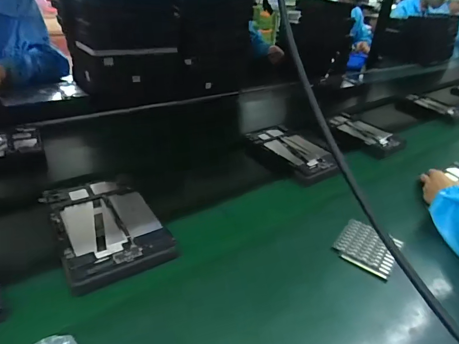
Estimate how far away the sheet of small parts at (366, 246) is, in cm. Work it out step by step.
Endpoints: (337, 237), (393, 266)
Physical size ≈ 11.4 cm
Apparent size = sqrt((393 - 337)^2 + (266 - 237)^2) = 63 px
Focal length ≈ 340 px
Depth = focal length * physical size / apparent size = 340 * 11.4 / 63 = 61.5 cm
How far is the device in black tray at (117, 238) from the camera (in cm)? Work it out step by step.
Endpoints: (65, 276), (175, 239)
Physical size ≈ 19.4 cm
Apparent size = sqrt((175 - 65)^2 + (276 - 239)^2) = 116 px
Depth = focal length * physical size / apparent size = 340 * 19.4 / 116 = 56.9 cm
